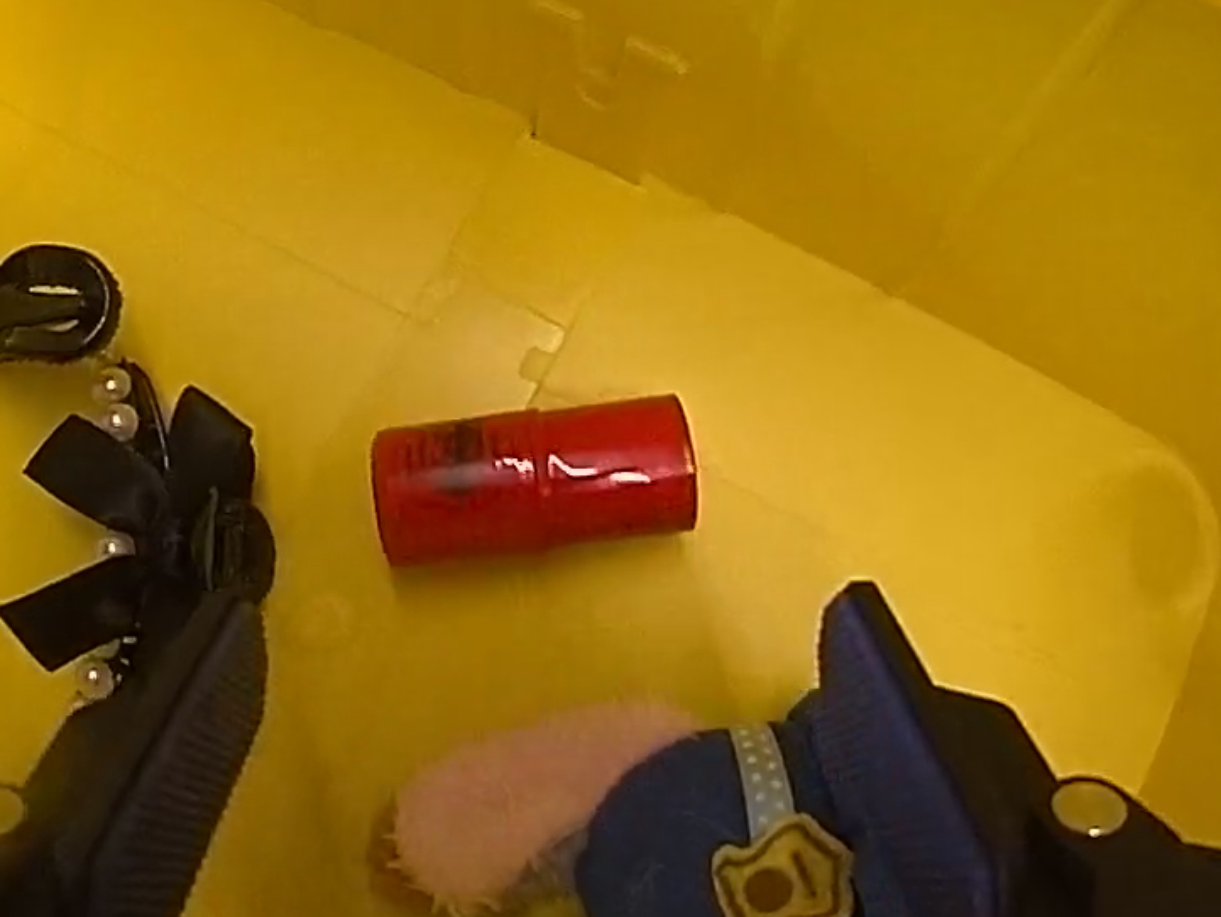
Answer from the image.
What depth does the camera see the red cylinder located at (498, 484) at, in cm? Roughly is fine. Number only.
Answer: 17
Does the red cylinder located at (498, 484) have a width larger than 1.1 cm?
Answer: Yes
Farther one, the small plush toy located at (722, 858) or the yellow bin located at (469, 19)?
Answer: yellow bin
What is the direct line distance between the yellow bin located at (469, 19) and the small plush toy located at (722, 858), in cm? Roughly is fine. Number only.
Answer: 15
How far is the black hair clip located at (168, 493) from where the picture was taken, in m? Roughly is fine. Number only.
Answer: 0.17
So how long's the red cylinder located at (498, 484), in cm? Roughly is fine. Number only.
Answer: 5
